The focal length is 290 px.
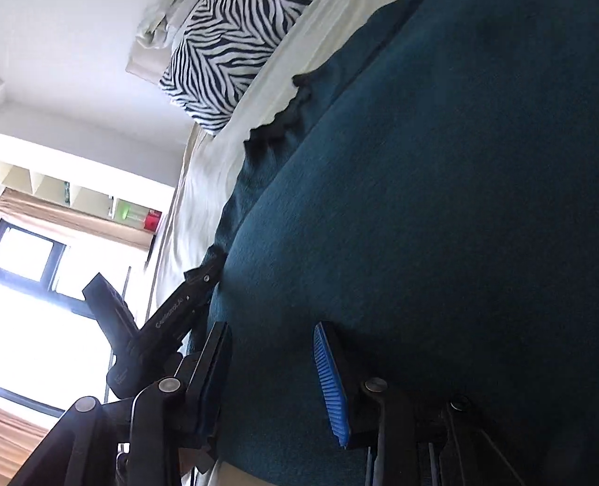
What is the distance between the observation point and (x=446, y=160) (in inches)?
3.30

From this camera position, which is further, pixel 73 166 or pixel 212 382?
pixel 73 166

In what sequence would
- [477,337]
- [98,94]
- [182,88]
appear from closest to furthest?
1. [477,337]
2. [182,88]
3. [98,94]

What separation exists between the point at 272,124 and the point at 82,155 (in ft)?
6.75

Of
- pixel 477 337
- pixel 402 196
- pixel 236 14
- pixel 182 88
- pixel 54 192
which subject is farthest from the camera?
pixel 54 192

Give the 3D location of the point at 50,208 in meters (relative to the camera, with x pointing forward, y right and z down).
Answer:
(1.818, -2.156, -0.334)

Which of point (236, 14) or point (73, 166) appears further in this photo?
point (73, 166)

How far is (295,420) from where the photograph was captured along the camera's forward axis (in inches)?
4.60

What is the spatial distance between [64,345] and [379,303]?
2.66 meters

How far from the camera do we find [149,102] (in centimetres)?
164.7

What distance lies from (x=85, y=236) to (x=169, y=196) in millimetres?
905

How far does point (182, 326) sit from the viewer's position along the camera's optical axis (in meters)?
0.24

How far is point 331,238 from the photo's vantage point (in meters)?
0.13

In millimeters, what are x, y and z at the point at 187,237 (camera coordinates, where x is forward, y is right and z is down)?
(524, -213, -12)

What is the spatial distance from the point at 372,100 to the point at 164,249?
31.30 inches

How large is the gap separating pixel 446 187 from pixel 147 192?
2222mm

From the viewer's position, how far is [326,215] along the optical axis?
135 mm

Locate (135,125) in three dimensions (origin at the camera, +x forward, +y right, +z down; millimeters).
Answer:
(1787, -1198, -903)

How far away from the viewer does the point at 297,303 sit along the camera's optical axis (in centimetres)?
13.7

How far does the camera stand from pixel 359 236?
11.3cm

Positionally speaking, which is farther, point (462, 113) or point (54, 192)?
point (54, 192)

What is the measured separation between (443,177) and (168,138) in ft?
7.42

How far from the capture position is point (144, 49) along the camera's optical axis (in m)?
1.23
